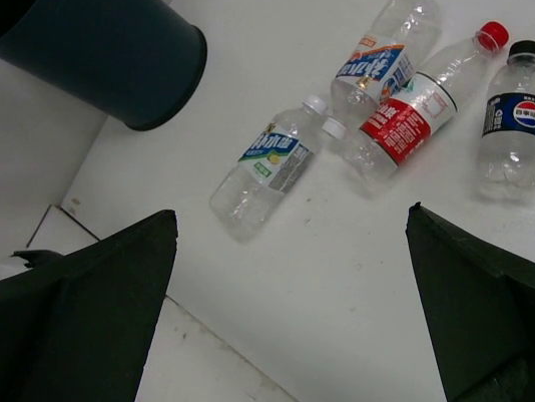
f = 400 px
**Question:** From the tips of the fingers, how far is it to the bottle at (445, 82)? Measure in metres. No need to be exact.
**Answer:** About 0.32 metres from the bottle at (445, 82).

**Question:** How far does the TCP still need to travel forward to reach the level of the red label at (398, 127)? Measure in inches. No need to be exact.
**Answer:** Around 8 inches forward.

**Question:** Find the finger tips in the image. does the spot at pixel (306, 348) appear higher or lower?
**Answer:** The spot at pixel (306, 348) is lower in the image.

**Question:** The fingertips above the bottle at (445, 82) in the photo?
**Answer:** No.

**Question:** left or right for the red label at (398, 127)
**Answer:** It's right for the red label at (398, 127).

